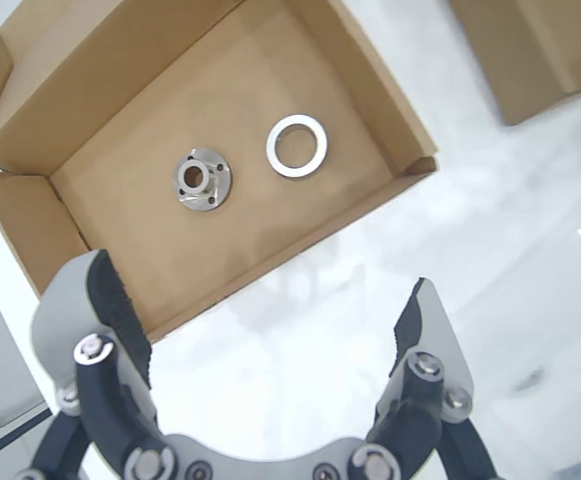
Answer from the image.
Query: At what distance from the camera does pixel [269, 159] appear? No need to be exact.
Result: 0.25m
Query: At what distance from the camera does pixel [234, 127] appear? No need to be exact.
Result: 0.27m
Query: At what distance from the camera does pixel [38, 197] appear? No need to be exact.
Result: 0.28m
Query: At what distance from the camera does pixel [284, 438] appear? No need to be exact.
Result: 0.28m
